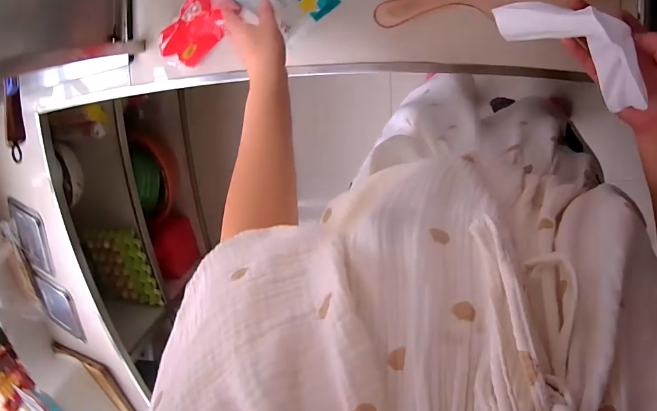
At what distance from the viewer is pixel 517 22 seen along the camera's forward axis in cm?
26.8

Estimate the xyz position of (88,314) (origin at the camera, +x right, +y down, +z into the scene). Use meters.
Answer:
(-0.685, 0.296, 0.911)

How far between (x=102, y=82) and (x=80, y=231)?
493 millimetres

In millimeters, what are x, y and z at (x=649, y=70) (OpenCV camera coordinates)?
(258, -113, 226)

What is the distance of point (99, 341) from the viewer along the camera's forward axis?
2.990 ft

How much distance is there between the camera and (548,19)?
0.815ft

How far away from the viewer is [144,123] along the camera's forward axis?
120.1 cm

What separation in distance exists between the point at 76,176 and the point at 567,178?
1.258 meters

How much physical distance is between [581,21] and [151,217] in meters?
1.327

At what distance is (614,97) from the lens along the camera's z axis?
0.245 m

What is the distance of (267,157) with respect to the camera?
38.6cm

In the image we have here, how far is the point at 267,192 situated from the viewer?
38.2 cm

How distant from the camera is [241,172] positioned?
392mm

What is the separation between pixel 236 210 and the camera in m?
0.382

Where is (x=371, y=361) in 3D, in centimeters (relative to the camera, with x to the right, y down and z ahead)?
(1.8, 7.5, 17.7)
